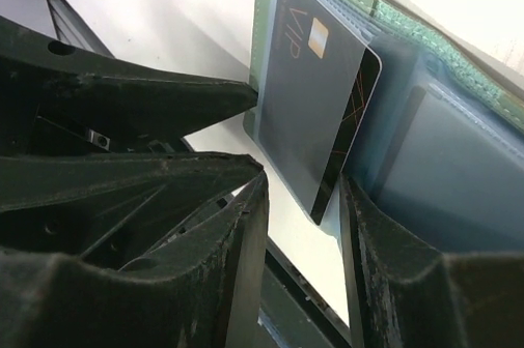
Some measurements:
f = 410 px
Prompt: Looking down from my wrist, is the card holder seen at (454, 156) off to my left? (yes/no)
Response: no

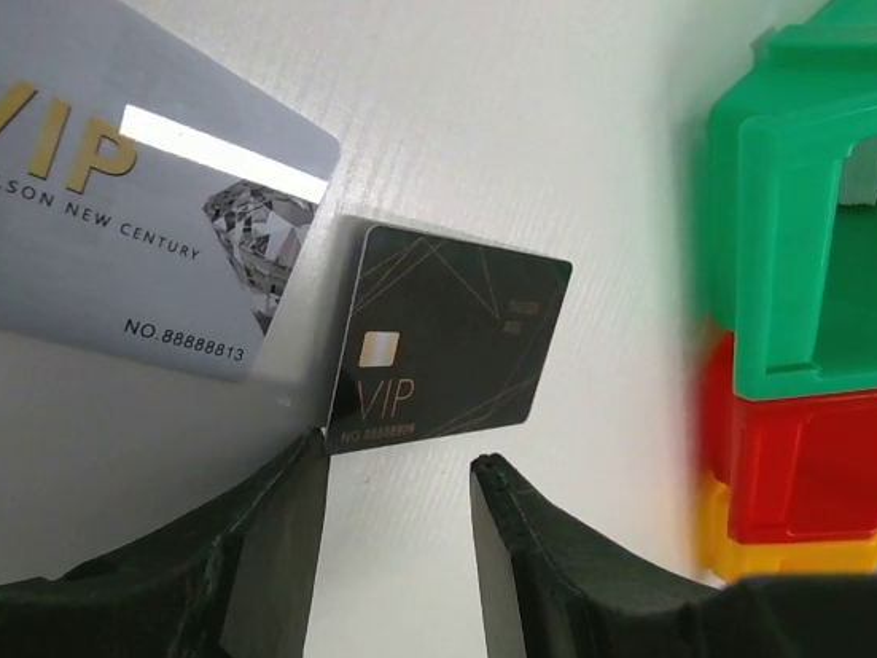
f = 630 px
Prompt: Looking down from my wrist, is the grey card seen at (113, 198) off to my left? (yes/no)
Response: yes

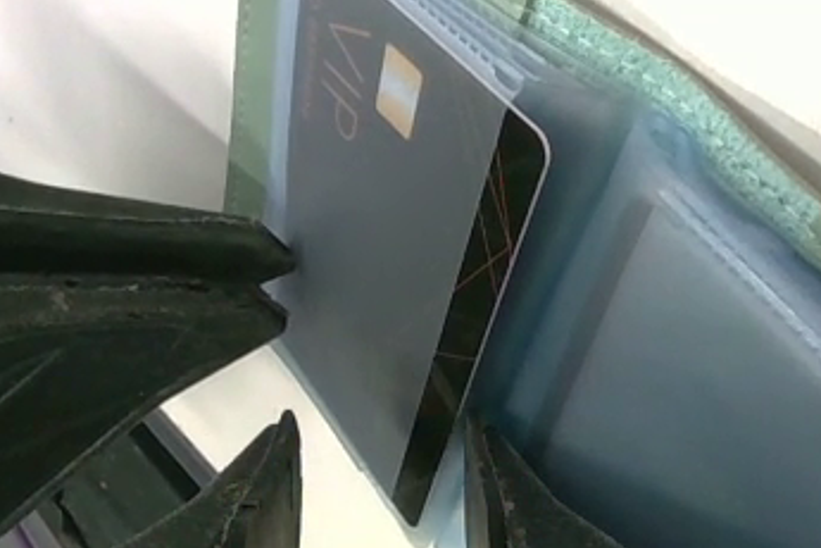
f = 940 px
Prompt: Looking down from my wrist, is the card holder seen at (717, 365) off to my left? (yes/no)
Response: no

